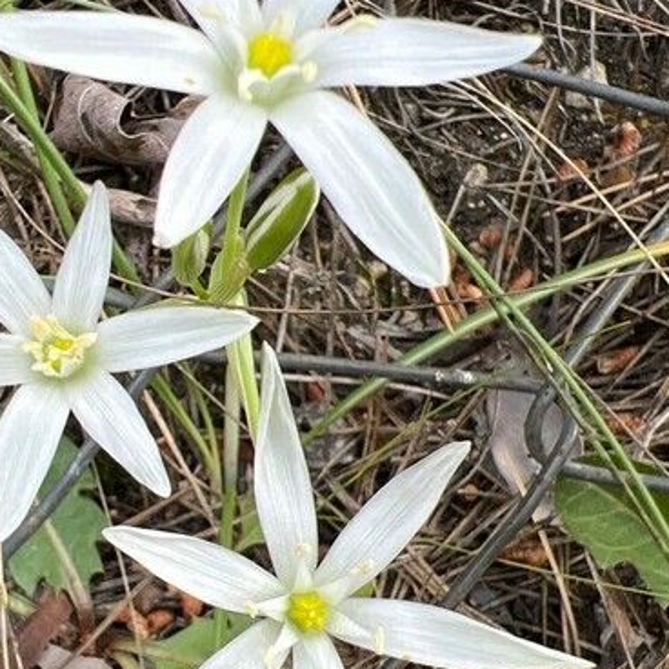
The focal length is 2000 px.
<question>Does the brown dry leaf at x=111, y=126 have a width larger than 2cm? (yes/no)</question>
<answer>No</answer>
<question>Compute the real length of the white petal at x=440, y=639. No need to be exact.</question>
<answer>Approximately 3cm</answer>
<question>please estimate depth for the brown dry leaf at x=111, y=126
No need to be exact.</question>
<answer>Approximately 26cm</answer>
<question>What's the distance from my viewpoint to the white petal at x=440, y=639? No need to be exact.</question>
<answer>Approximately 21cm</answer>
